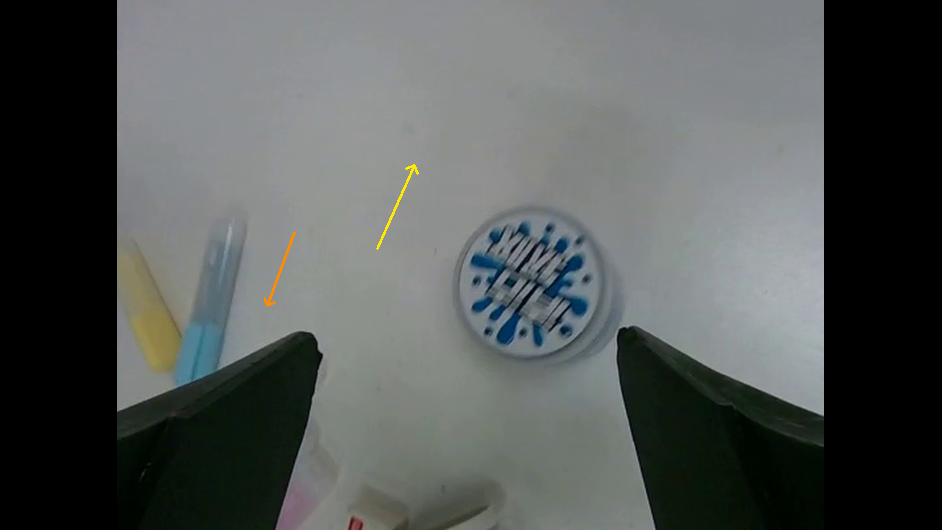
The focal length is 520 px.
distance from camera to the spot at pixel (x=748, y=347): 237 mm.
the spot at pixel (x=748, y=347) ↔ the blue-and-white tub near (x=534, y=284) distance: 112 mm.
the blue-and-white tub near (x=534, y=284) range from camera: 207 mm.
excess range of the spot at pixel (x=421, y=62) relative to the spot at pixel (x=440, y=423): 51 mm.
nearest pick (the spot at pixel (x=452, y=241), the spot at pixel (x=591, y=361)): The spot at pixel (x=591, y=361).
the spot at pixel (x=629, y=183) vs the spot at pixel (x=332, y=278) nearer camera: The spot at pixel (x=629, y=183).
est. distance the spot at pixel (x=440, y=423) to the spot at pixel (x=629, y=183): 163 mm.
